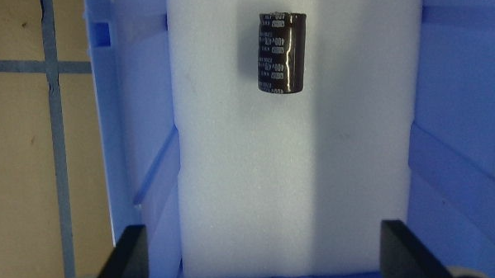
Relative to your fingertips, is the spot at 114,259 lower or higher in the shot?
lower
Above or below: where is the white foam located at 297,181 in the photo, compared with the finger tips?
above
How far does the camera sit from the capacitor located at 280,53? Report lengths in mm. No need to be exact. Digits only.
238
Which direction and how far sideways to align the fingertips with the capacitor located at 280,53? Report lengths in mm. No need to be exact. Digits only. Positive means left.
-18
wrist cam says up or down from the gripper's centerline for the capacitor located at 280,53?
up
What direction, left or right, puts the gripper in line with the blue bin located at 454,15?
right
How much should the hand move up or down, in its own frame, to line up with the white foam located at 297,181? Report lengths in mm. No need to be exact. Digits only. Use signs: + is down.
27
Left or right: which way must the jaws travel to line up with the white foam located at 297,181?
right
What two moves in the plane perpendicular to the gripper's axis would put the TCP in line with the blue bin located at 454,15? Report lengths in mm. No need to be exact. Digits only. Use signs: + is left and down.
[-127, -98]
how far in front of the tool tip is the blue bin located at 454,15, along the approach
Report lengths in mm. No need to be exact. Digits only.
88
